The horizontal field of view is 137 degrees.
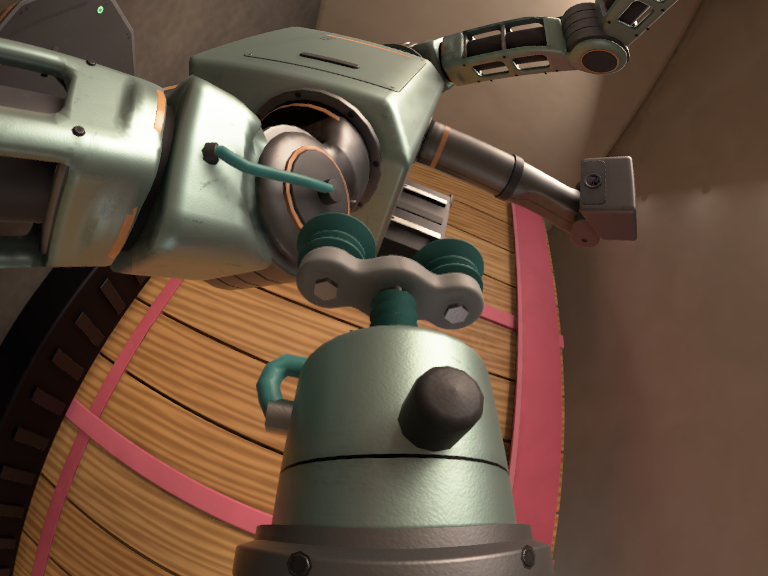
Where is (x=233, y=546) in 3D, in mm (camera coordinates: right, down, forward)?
(-492, 846, 729)

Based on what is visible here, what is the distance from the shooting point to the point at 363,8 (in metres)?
1.754

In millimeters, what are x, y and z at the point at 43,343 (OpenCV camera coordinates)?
(-1044, 170, 575)

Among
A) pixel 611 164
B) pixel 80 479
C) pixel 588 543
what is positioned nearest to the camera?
pixel 611 164

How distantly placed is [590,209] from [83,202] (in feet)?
1.428

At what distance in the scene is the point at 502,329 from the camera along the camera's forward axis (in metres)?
1.559

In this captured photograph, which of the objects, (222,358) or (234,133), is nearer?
(234,133)

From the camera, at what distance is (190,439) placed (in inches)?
35.37

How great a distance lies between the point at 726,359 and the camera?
75.4 centimetres

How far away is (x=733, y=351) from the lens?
2.387 feet

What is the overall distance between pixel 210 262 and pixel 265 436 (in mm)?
1060

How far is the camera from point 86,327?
2.484 feet

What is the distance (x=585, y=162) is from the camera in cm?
34.1

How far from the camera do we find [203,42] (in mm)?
1023

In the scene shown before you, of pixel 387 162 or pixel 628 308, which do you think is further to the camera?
pixel 628 308

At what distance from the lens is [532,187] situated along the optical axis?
0.368m

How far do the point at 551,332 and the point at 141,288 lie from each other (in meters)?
1.993

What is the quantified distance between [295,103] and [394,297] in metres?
0.201

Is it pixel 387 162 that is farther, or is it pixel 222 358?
pixel 222 358

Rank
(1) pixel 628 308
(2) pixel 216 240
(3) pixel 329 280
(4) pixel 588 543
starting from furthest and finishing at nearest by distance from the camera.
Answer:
1. (1) pixel 628 308
2. (4) pixel 588 543
3. (2) pixel 216 240
4. (3) pixel 329 280

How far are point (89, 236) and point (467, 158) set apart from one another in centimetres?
37.8

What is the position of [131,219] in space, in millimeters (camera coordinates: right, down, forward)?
(-105, -29, 103)

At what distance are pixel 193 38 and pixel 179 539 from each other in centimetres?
197.4
